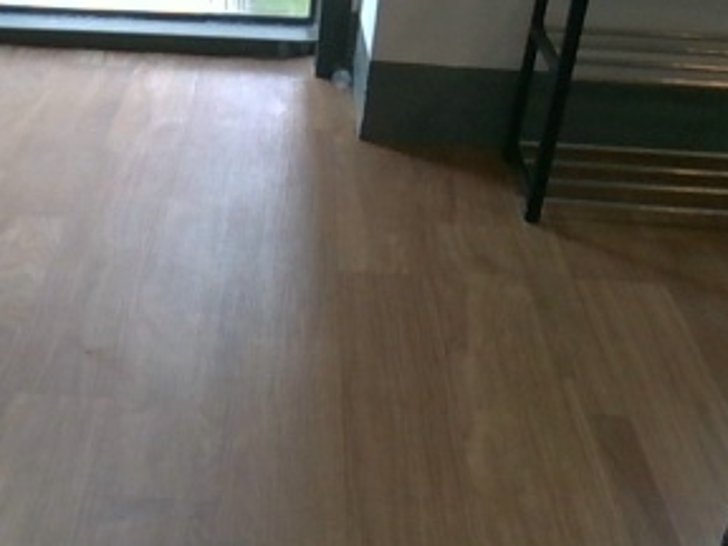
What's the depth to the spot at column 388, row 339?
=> 39.7 in
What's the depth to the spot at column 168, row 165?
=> 51.4 in
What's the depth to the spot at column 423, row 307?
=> 42.2 in
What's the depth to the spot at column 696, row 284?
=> 45.8 in
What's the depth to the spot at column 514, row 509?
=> 32.3 in
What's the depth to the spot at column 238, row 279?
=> 42.6 in
